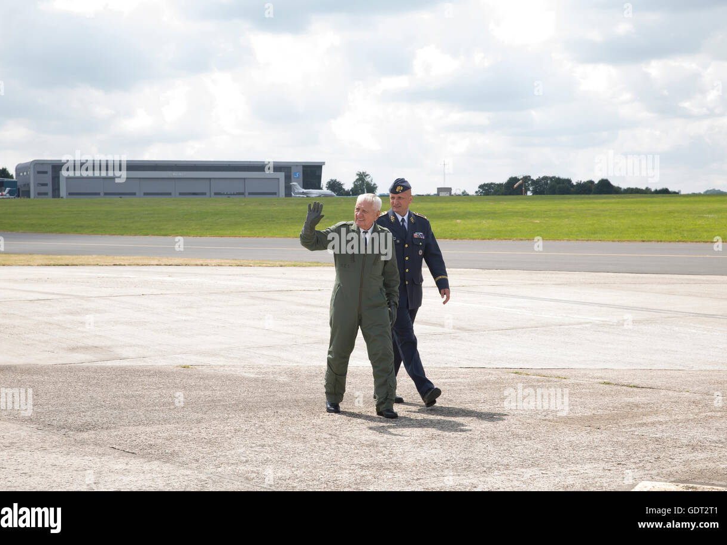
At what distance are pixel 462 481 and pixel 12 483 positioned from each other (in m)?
2.61

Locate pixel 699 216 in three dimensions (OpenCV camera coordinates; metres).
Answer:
(20.16, -3.38, 50.59)

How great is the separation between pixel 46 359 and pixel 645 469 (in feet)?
22.3

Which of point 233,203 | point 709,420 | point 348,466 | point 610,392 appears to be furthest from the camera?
point 233,203

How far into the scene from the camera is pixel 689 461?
547 centimetres

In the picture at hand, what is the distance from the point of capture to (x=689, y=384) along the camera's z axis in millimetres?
8281

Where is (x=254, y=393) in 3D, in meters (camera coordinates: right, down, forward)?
(-1.01, 1.12, 7.75)

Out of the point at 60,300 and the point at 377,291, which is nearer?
the point at 377,291

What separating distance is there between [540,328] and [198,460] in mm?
7678

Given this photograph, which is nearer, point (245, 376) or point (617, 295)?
point (245, 376)

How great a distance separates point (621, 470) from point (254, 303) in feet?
32.8

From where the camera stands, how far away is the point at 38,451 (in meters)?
5.60

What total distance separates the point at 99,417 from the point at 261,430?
1381 mm

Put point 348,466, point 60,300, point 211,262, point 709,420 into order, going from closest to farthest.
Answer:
point 348,466, point 709,420, point 60,300, point 211,262

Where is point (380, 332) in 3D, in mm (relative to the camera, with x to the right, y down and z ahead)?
(138, 498, 6930)

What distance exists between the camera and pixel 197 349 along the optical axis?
1031 centimetres

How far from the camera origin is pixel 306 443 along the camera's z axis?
5.94m

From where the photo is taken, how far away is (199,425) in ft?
21.2

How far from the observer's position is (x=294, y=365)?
370 inches

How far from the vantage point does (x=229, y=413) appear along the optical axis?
22.7ft

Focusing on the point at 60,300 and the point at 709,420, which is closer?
the point at 709,420

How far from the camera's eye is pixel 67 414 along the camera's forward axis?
676 cm

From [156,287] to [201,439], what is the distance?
446 inches
